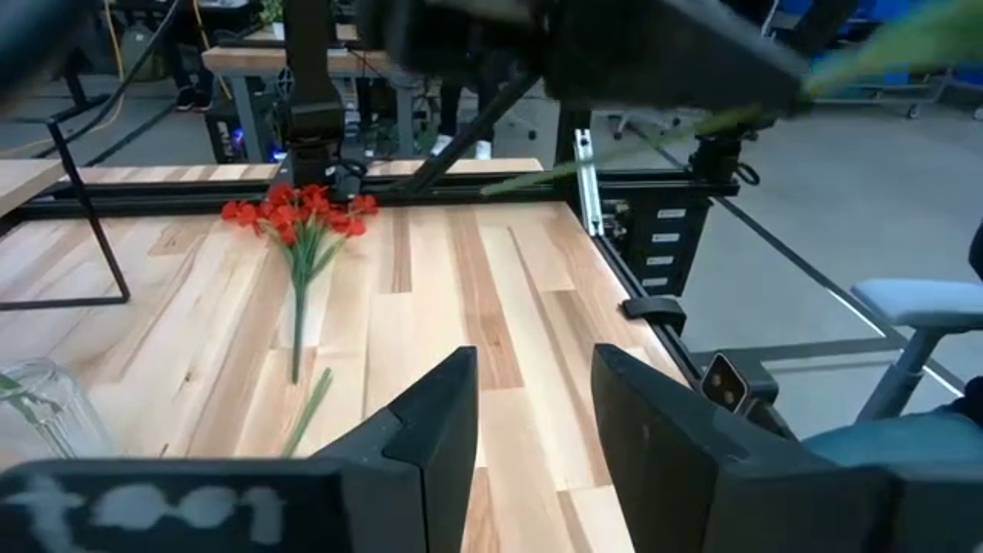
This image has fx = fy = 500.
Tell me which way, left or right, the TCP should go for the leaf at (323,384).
Easy: left.

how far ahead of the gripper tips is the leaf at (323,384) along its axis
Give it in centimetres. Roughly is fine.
26 cm ahead.

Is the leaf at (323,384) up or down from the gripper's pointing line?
Move the gripper down.

